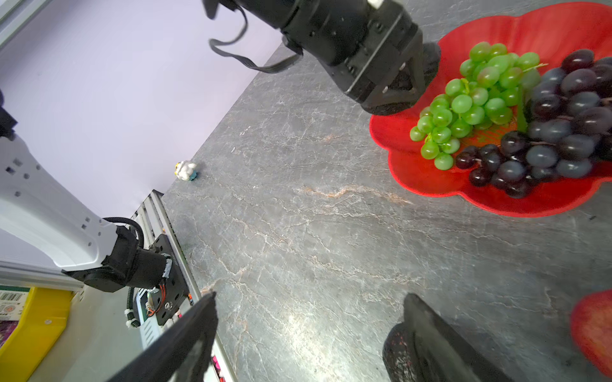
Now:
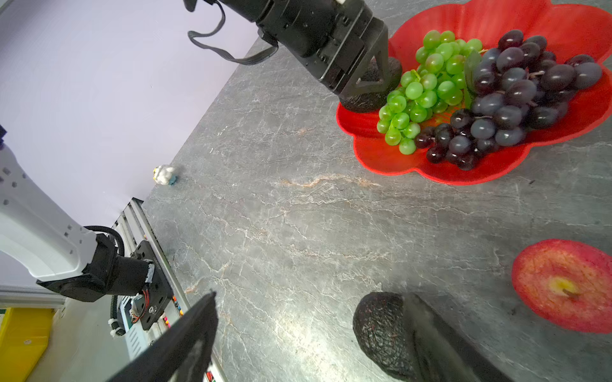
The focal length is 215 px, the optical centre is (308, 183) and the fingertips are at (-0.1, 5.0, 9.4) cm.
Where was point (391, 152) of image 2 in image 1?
[427, 168]
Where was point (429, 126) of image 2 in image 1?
[472, 146]
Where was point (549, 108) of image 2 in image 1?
out of view
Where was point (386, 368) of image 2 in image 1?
out of view
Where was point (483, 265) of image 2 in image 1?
[531, 305]
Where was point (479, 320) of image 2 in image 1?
[526, 366]
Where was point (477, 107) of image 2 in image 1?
[535, 132]
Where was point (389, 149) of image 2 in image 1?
[424, 165]
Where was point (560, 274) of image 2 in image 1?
out of view
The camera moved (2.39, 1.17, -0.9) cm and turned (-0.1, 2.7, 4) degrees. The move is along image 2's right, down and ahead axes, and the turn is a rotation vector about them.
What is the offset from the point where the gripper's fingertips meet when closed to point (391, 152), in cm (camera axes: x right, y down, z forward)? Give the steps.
Match in image 1: (427, 168)
Lens distortion: small
Corrected for the turn = (427, 168) rotated by (0.1, -2.7, -4) degrees = (413, 160)
Disparity in x = 413 - 391 = 22 px
Pixels from centre = 413 - 308 = 105 px
Depth = (focal length * move right - pixels from centre * move ahead) / disparity = (215 * 2.39 - 105 * (-0.9)) / 22 = (513.85 - (-94.5)) / 22 = 608.35 / 22 = 27.7 cm
Right of the camera ≈ 10.6 cm
Down from the camera ≈ -3.8 cm
Offset = (right, down, depth) - fingertips = (10.6, -3.8, 27.7) - (-0.1, 5.0, 9.4) = (10.7, -8.8, 18.3) cm
If I closed now, would that point be between the fingertips? no
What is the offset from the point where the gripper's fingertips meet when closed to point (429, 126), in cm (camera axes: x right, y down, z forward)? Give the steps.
Match in image 1: (472, 146)
Lens distortion: small
Corrected for the turn = (472, 146) rotated by (0.1, -2.7, -4) degrees = (454, 136)
Disparity in x = 454 - 429 = 25 px
Pixels from centre = 454 - 308 = 146 px
Depth = (focal length * move right - pixels from centre * move ahead) / disparity = (215 * 2.39 - 146 * (-0.9)) / 25 = (513.85 - (-131.4)) / 25 = 645.25 / 25 = 25.8 cm
Right of the camera ≈ 14.5 cm
Down from the camera ≈ -6.4 cm
Offset = (right, down, depth) - fingertips = (14.5, -6.4, 25.8) - (-0.1, 5.0, 9.4) = (14.6, -11.4, 16.4) cm
If I closed now, would that point be between the fingertips? no
